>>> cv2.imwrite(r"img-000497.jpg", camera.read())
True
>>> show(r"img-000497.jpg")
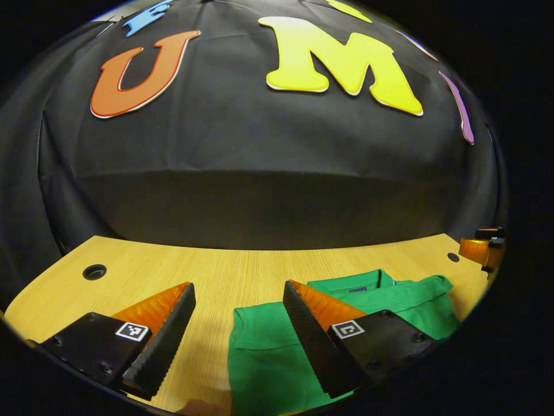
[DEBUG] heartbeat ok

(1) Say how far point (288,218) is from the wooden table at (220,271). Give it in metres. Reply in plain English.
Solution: 0.150m or so.
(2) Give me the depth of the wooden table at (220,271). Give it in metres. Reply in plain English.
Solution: Maybe 0.266m.
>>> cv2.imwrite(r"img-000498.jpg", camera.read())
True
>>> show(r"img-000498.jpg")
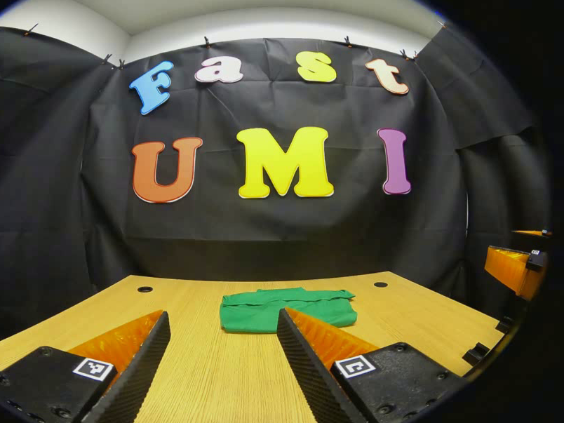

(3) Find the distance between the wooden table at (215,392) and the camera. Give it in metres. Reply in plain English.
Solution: Roughly 0.221m from the viewpoint.
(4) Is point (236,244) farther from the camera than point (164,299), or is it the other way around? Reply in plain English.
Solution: Point (236,244) is farther.
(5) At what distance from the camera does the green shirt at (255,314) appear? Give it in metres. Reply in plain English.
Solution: 0.507m from the camera.
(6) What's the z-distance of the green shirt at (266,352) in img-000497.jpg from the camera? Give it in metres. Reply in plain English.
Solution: Its depth is about 0.131m.
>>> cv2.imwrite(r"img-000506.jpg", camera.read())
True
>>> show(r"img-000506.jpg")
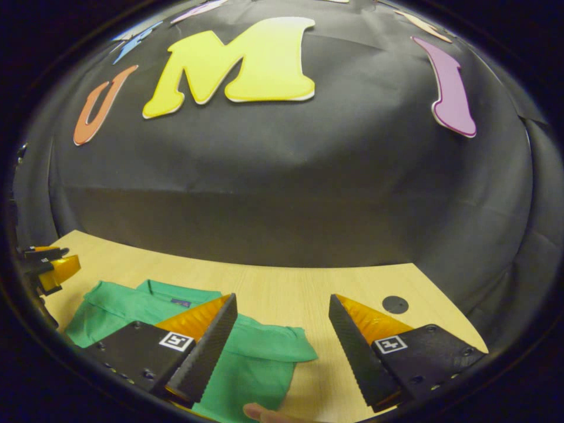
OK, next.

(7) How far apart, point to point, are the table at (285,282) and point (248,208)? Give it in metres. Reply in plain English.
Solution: About 0.170m, straight-line.
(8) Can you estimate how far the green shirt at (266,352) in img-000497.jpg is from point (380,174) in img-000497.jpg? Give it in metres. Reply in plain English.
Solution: They're about 0.333m apart.
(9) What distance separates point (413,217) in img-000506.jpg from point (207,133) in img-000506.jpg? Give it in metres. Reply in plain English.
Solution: About 0.417m.
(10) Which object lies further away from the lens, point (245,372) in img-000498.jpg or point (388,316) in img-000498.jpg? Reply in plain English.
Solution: That would be point (388,316) in img-000498.jpg.
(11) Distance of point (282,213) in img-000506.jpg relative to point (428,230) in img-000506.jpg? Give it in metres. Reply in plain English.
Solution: About 0.322m.
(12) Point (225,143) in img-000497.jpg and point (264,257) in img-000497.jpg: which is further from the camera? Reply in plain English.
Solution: Farther: point (264,257) in img-000497.jpg
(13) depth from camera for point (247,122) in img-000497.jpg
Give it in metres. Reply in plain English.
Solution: About 0.255m.
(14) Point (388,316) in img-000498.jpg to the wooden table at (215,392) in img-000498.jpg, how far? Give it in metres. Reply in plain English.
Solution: About 0.463m.
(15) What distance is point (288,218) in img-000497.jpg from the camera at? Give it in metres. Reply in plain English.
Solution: Approximately 0.312m.
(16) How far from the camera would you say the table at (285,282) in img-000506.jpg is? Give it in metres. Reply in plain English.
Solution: Roughly 0.331m.
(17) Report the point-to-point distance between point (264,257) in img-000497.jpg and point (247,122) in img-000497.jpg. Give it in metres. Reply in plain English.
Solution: About 0.259m, straight-line.
